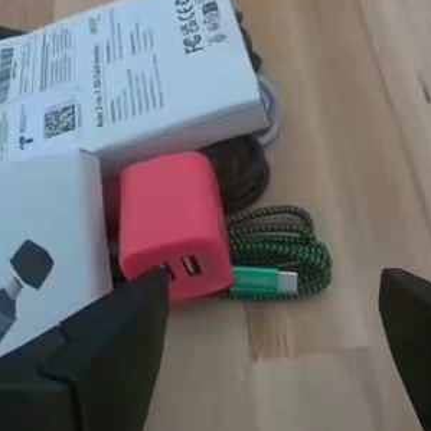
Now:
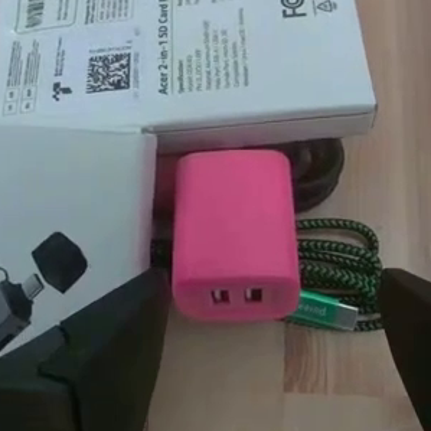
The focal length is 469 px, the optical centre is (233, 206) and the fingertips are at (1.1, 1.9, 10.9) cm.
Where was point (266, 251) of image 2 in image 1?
[190, 222]
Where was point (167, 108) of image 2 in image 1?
[104, 136]
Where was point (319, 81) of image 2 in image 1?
[216, 91]
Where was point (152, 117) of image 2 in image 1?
[93, 145]
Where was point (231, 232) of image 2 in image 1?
[162, 214]
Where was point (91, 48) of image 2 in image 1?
[45, 107]
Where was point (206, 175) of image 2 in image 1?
[140, 178]
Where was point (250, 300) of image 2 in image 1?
[192, 272]
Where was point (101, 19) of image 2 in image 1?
[51, 85]
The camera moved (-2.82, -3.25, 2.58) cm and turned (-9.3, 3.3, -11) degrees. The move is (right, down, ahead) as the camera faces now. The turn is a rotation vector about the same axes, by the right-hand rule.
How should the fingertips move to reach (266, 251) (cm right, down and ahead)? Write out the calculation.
Same point in image 1: (190, 222)
Lens distortion: small
Without the rotation = (190, 222) rotated by (9.3, -3.3, 11) degrees = (167, 135)
Shift in y = 135 - 251 = -116 px
Pixels from centre = 135 - 206 = -71 px
Depth = (focal length · move down - pixels from centre · move ahead) / shift = (469 · (-3.25) - (-71) · 2.58) / (-116) = (-1524.25 - (-183.18)) / (-116) = -1341.07 / (-116) = 11.6 cm
Right of the camera = (x - centre x) · depth / focal length = (266 - 233) · 11.6 / 469 = 0.8 cm
Down from the camera = (y - centre y) · depth / focal length = (251 - 206) · 11.6 / 469 = 1.1 cm
From the fingertips = (right, down, depth) - fingertips = (0.8, 1.1, 11.6) - (1.1, 1.9, 10.9) = (-0.3, -0.8, 0.7) cm
Between the fingers? maybe
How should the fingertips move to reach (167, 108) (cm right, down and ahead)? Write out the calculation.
Same point in image 1: (104, 136)
Lens distortion: small
Without the rotation = (104, 136) rotated by (9.3, -3.3, 11) degrees = (93, 26)
Shift in y = 26 - 108 = -82 px
Pixels from centre = 26 - 206 = -180 px
Depth = (focal length · move down - pixels from centre · move ahead) / shift = (469 · (-3.25) - (-180) · 2.58) / (-82) = (-1524.25 - (-464.4)) / (-82) = -1059.85 / (-82) = 12.9 cm
Right of the camera = (x - centre x) · depth / focal length = (167 - 233) · 12.9 / 469 = -1.8 cm
Down from the camera = (y - centre y) · depth / focal length = (108 - 206) · 12.9 / 469 = -2.7 cm
From the fingertips = (right, down, depth) - fingertips = (-1.8, -2.7, 12.9) - (1.1, 1.9, 10.9) = (-2.9, -4.6, 2.0) cm
Between the fingers? no
